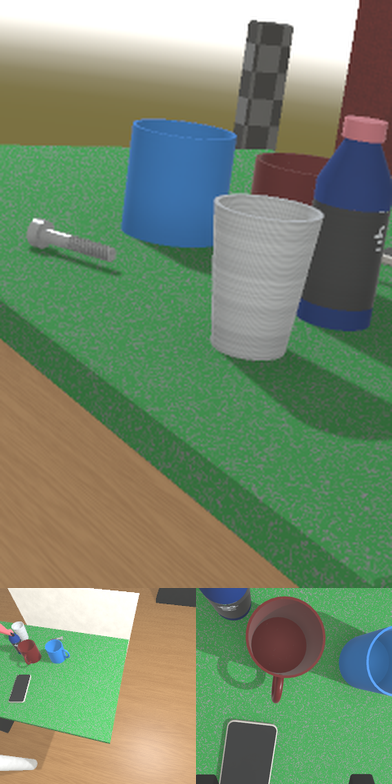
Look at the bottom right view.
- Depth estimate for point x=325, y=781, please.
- Close to 372 mm.
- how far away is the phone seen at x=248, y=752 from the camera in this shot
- It's about 338 mm away.
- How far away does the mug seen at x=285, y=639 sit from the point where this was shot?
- It's about 336 mm away.
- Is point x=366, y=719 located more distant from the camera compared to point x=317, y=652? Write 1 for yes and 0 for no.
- 1
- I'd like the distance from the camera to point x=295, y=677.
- The depth is 348 mm.
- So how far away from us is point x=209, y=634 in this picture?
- Point x=209, y=634 sits about 322 mm away.
